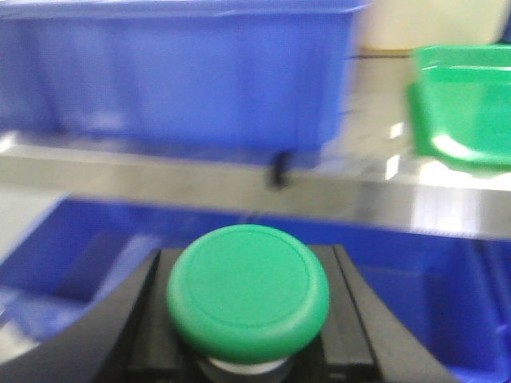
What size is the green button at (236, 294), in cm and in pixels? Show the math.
True size ≈ 3.5 cm
Edge pixels: (167, 294), (328, 294)
Apparent size = 328 − 167 = 161 px
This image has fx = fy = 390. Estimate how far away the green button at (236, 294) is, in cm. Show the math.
Depth = focal length × true size / apparent size = 390 × 3.5 / 161 = 8.5 cm
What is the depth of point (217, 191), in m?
0.42
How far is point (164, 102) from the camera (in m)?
0.43
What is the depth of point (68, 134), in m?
0.49
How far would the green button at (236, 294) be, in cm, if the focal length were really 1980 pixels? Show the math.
Depth = focal length × true size / apparent size = 1980 × 3.5 / 161 = 43.0 cm
